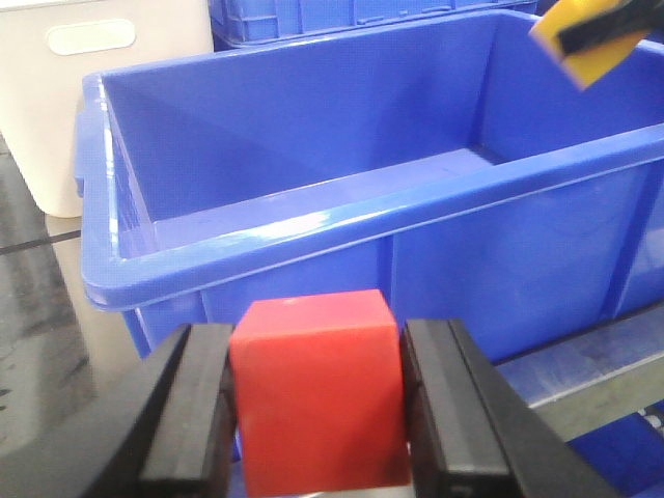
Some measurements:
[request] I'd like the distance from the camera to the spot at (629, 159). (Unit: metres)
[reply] 0.297 m or so.
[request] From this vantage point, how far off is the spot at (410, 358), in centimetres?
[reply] 9.9 cm or so.
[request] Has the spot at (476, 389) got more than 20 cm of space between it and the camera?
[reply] no
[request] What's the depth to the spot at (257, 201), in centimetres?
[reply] Somewhere near 58.8 cm.
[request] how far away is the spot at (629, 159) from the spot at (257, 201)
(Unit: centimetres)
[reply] I'd say 38.3 cm.
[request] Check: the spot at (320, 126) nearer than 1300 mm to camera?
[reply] yes
